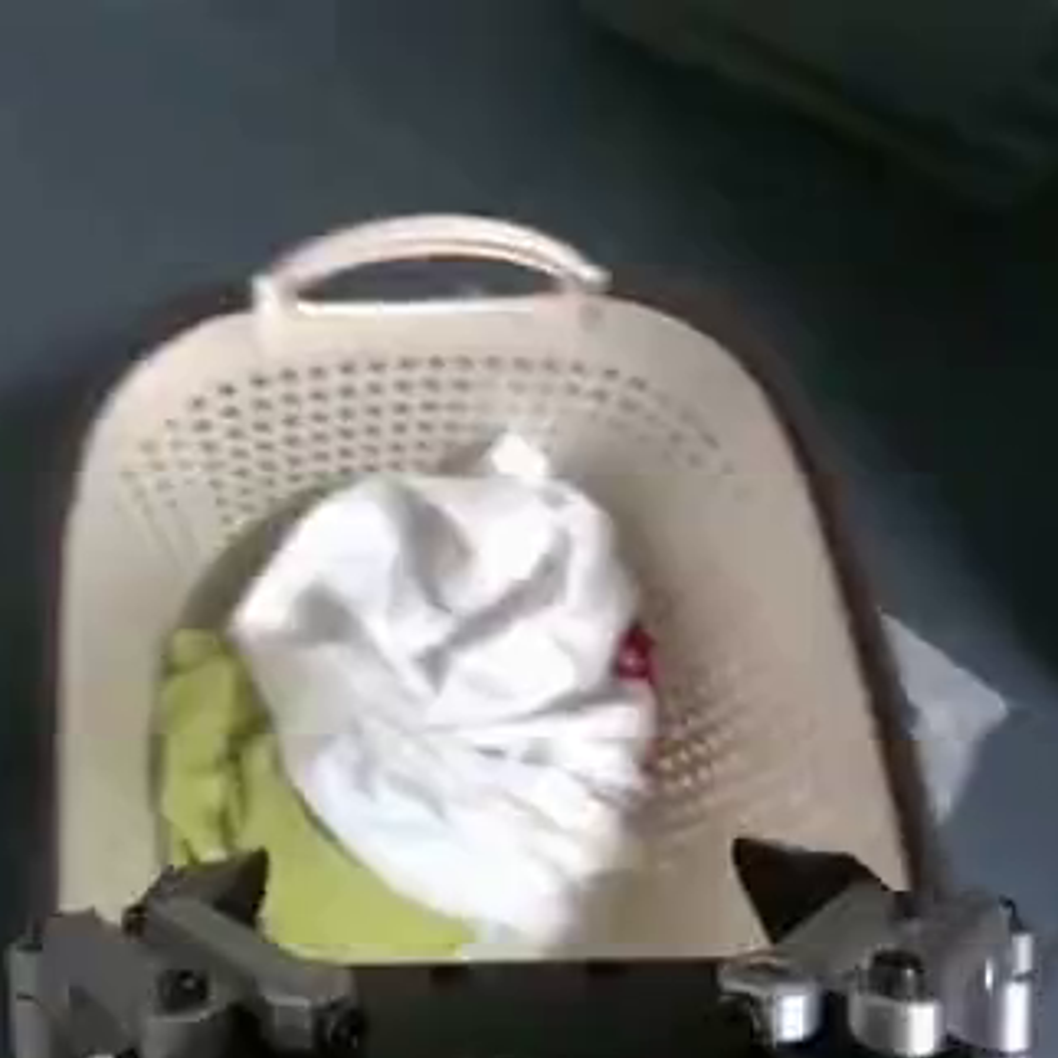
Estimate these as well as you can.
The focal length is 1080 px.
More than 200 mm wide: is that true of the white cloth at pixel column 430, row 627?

no

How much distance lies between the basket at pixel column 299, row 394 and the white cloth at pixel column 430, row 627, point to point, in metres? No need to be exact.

Best guess: 0.12 m.

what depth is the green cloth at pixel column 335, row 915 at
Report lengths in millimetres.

It's 456 mm away.

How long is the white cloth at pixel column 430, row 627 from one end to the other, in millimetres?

Probably 228 mm.

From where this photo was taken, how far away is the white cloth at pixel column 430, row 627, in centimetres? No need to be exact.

About 49 cm from the camera.

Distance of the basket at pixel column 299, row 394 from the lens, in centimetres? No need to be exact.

Close to 48 cm.

